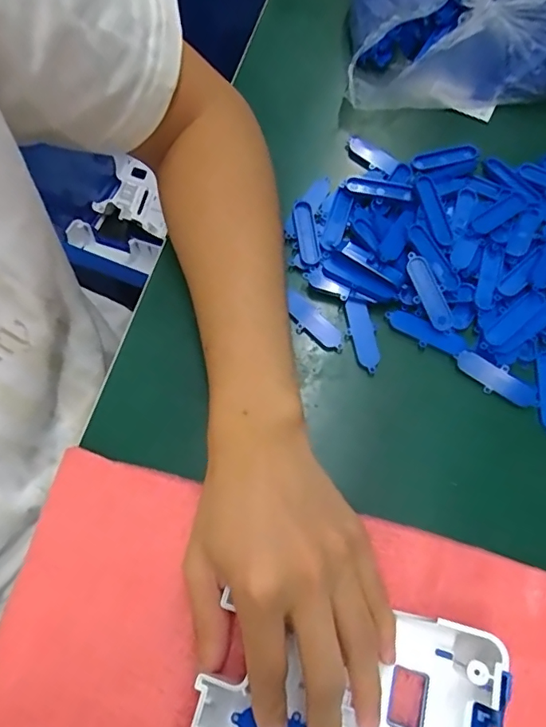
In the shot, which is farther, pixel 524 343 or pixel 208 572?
pixel 524 343

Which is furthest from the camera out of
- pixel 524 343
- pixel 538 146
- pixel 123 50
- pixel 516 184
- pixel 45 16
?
pixel 538 146

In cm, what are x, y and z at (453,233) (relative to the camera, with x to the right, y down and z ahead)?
(12.4, -8.9, 33.9)

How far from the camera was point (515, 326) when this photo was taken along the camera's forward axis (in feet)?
1.057

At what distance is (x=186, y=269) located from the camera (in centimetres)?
32.4

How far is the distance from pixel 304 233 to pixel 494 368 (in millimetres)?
160

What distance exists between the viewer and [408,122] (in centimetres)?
39.5

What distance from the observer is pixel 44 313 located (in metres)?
0.305

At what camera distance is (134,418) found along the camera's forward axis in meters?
0.342

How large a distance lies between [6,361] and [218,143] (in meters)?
0.196

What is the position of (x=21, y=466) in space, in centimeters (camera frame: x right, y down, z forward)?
(-18.8, 7.7, 37.5)

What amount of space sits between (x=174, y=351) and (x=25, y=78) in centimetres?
17.2

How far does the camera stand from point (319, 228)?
1.183 feet

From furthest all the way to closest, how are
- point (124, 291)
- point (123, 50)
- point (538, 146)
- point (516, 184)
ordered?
point (124, 291) > point (538, 146) > point (516, 184) > point (123, 50)

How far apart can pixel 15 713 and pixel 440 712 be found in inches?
8.58

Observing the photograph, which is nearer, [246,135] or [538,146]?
[246,135]

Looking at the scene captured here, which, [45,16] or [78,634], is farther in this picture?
[78,634]

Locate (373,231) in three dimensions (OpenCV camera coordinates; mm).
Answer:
(71, -93, 349)

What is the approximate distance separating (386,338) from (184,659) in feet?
0.741

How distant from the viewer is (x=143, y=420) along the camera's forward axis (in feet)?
1.125

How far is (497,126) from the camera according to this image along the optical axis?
408 millimetres

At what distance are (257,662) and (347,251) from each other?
0.249 m

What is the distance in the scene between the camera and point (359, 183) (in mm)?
363
